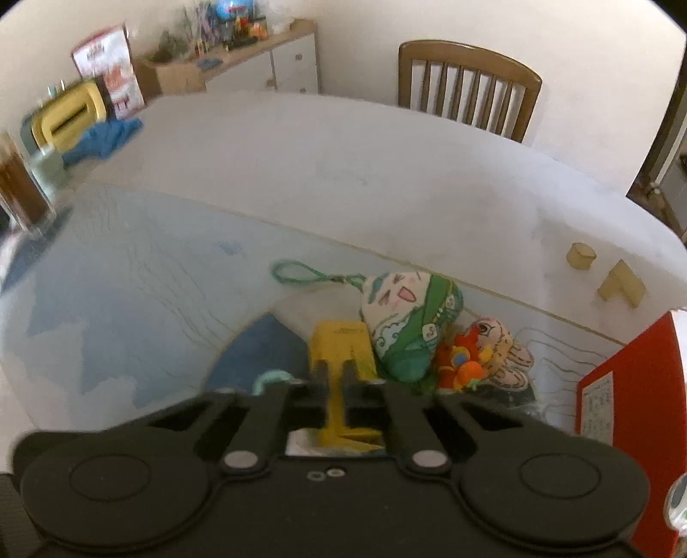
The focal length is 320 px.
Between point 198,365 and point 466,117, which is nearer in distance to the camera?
point 198,365

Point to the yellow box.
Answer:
(341, 344)

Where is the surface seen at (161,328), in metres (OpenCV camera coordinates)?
(-0.147, 0.028, 0.238)

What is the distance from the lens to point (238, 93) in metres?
0.508

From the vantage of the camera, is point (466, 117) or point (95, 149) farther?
point (466, 117)

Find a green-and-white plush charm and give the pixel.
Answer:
(408, 318)

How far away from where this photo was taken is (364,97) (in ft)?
3.401

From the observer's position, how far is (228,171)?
0.355 metres

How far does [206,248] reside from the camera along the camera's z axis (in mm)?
284

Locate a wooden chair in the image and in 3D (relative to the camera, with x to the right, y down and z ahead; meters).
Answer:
[468,86], at (0.430, -0.682, 0.826)

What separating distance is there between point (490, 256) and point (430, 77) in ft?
2.966

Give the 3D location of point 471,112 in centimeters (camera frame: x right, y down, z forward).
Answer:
(45.1, -61.1, 88.5)

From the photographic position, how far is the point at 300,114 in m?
0.429

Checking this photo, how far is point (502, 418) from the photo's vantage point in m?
0.072

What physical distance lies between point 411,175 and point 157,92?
688 mm

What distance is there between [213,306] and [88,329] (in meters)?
0.140

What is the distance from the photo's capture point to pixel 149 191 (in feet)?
1.141

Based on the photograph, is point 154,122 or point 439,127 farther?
point 154,122

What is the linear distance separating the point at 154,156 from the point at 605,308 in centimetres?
61.1

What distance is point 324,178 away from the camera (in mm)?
334
